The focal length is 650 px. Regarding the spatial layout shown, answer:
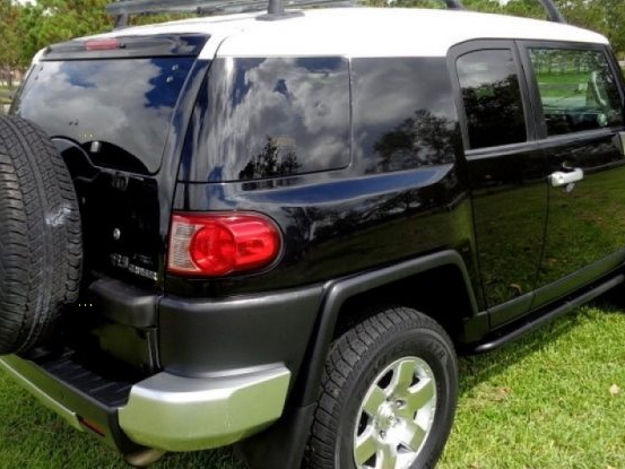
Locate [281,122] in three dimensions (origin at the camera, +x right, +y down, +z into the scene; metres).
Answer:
(-0.11, -0.39, 2.29)

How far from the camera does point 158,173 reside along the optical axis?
2.21m

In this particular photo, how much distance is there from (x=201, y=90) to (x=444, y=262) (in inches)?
47.4

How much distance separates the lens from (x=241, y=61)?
7.32ft

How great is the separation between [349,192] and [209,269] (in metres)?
0.60

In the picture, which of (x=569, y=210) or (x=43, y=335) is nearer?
(x=43, y=335)

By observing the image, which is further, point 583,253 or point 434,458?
point 583,253

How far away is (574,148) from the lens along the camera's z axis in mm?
3473

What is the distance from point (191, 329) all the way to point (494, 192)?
157 cm

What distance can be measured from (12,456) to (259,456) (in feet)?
4.57

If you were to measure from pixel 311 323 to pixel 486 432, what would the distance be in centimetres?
146

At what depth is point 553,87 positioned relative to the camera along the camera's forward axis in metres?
3.49

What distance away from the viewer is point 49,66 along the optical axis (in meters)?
3.01

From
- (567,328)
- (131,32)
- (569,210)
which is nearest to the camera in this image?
(131,32)

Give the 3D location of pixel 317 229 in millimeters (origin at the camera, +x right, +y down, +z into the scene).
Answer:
(15, -15, 2269)

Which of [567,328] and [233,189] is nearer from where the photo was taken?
[233,189]

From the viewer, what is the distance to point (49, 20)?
40.9m

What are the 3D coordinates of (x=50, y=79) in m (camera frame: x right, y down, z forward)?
(-1.19, -0.70, 2.94)

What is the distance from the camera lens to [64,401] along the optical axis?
238 centimetres

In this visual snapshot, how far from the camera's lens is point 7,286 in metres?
2.24

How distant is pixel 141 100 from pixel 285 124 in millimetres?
549

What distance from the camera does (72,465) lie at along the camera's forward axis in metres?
2.98

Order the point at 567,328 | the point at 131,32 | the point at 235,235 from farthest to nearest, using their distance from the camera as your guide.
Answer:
the point at 567,328, the point at 131,32, the point at 235,235
